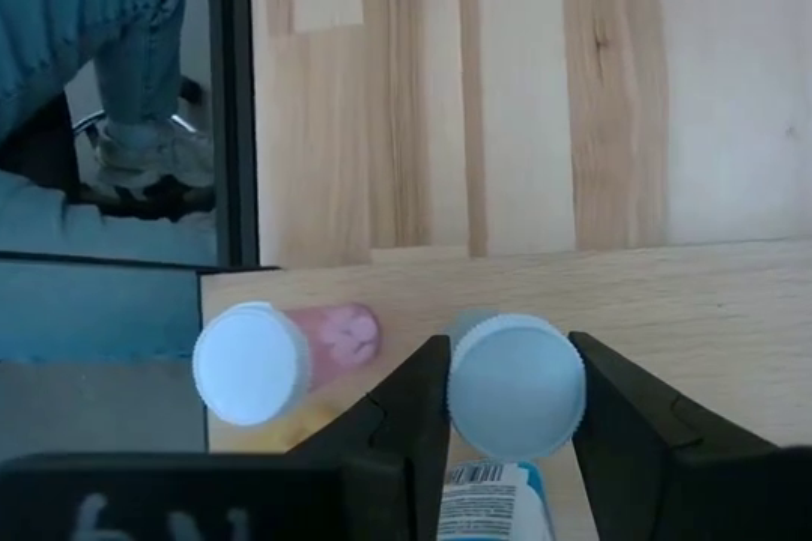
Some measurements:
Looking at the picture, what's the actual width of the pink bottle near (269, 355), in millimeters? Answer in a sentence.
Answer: Side to side, the width of the pink bottle near (269, 355) is about 23 millimeters.
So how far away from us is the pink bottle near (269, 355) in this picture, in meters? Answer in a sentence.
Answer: The pink bottle near (269, 355) has a depth from the camera of 0.107 meters.
